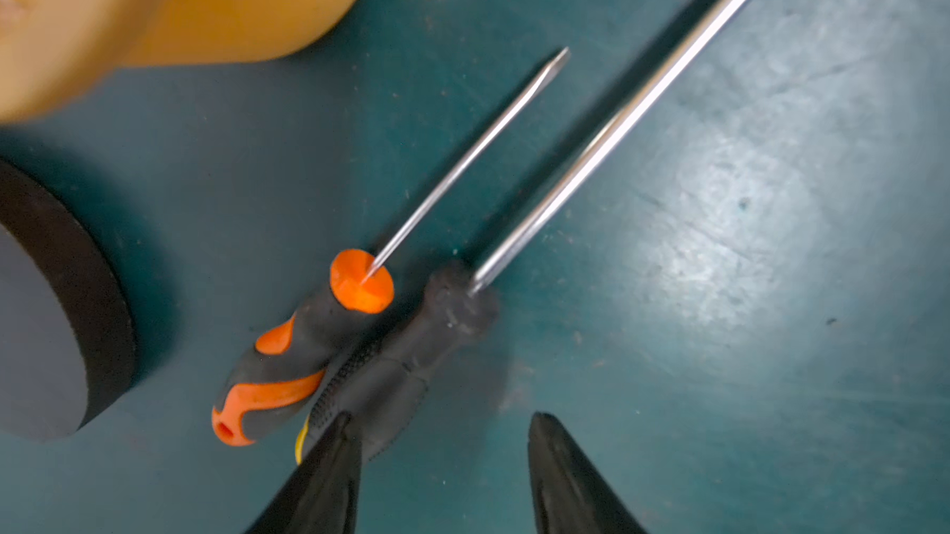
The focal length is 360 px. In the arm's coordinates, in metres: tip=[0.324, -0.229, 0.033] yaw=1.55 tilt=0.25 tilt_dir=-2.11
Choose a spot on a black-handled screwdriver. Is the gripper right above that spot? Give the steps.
Black-handled screwdriver: at (410, 354)
Spot straight below the gripper: (464, 373)
Gap right in the image ≈ -0.012 m
Gap up in the image ≈ 0.018 m
Image right, in the arm's axes = (cos(yaw), sin(yaw)) = (cos(1.55), sin(1.55)) = (0.021, 1.000)
Image up, in the arm's axes = (-sin(yaw), cos(yaw)) = (-1.000, 0.021)
Move = gap right × image right + gap up × image up = -0.012 × (0.021, 1.000) + 0.018 × (-1.000, 0.021) = (-0.018, -0.012) m
Target = tip + move = (0.324, -0.229) + (-0.018, -0.012) = (0.306, -0.241) m
Length of the move = √((-0.018)² + (-0.012)²) = 0.022 m
Lined up (within 0.02 m)? 0.022 ≥ 0.02, so no
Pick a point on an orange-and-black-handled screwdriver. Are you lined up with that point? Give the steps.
Orange-and-black-handled screwdriver: at (295, 360)
Spot straight below the gripper: (464, 373)
Gap right in the image ≈ -0.048 m
Gap up in the image ≈ 0.012 m
Image right, in the arm's axes = (cos(yaw), sin(yaw)) = (cos(1.55), sin(1.55)) = (0.021, 1.000)
Image up, in the arm's axes = (-sin(yaw), cos(yaw)) = (-1.000, 0.021)
Move = gap right × image right + gap up × image up = -0.048 × (0.021, 1.000) + 0.012 × (-1.000, 0.021) = (-0.013, -0.048) m
Target = tip + move = (0.324, -0.229) + (-0.013, -0.048) = (0.311, -0.277) m
Length of the move = √((-0.013)² + (-0.048)²) = 0.050 m
Lined up (within 0.02 m)? 0.050 ≥ 0.02, so no
